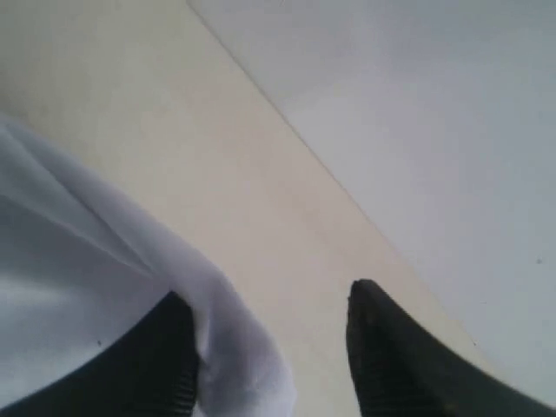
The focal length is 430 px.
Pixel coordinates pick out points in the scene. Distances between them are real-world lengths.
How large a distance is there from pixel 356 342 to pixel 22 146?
15.1cm

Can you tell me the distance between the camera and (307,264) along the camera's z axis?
0.801 feet

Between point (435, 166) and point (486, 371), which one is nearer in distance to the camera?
point (435, 166)

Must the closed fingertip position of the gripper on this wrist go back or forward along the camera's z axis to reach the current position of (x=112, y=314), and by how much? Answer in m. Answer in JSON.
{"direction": "forward", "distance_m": 0.057}

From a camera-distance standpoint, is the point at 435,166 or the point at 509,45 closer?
the point at 509,45

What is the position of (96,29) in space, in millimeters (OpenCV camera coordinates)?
(-88, -79, 210)

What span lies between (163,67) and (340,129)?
0.330ft

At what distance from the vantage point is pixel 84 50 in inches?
8.03

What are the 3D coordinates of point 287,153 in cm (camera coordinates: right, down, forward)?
(0.7, -2.3, 25.7)

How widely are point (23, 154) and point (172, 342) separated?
128mm

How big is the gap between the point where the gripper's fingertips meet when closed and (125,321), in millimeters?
88

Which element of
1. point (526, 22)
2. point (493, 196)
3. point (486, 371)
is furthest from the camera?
point (486, 371)

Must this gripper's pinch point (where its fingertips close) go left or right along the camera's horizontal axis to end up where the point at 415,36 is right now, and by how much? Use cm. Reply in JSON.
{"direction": "right", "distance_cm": 5.7}

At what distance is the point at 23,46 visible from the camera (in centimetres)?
18.9

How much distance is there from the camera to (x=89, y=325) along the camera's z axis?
6.74 inches

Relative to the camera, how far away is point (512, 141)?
18.5cm

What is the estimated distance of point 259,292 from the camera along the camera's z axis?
22.2cm

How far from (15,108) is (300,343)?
0.572ft

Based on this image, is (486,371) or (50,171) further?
(486,371)

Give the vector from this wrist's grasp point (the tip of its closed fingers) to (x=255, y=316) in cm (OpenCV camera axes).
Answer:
(-1.0, 3.1, 9.7)

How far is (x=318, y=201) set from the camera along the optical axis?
0.261m

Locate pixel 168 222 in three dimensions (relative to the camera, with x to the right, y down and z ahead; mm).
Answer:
(-52, 15, 204)

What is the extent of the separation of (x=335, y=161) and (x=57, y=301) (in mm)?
164

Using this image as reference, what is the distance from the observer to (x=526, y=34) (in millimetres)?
156

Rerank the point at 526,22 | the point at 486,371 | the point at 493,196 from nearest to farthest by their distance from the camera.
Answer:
the point at 526,22 < the point at 493,196 < the point at 486,371

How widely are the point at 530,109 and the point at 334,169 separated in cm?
11.5

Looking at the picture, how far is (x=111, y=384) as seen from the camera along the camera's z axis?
6.8cm
